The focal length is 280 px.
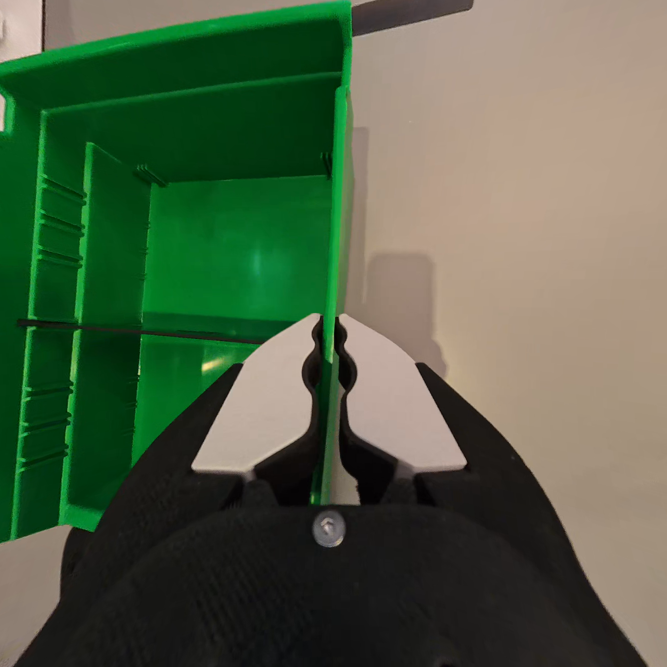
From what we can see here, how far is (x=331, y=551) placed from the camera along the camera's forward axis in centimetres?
4.7

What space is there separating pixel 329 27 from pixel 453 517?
7.23 inches

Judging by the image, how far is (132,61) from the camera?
0.144 metres

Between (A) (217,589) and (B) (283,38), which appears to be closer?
(A) (217,589)

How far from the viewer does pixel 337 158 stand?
0.119m

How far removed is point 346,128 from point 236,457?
0.138 metres

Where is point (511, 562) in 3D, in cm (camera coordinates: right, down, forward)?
(2.9, 3.8, 4.6)

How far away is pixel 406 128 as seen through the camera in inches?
8.19

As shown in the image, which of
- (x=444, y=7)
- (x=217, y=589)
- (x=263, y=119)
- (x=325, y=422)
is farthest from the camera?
(x=444, y=7)

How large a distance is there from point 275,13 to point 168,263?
18.7 centimetres

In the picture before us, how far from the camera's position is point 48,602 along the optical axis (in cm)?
27.5

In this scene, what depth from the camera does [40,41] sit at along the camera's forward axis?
283mm

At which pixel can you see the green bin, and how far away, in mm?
[202,119], 174 mm

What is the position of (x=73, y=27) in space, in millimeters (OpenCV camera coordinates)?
(-259, -305, 278)

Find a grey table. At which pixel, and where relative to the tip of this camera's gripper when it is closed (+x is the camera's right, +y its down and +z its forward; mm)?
(523, 216), offset (131, -73, 45)

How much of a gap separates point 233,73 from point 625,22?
0.819 feet

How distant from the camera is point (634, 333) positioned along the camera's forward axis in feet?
0.575

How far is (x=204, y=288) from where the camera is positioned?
0.774ft

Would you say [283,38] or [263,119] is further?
[263,119]
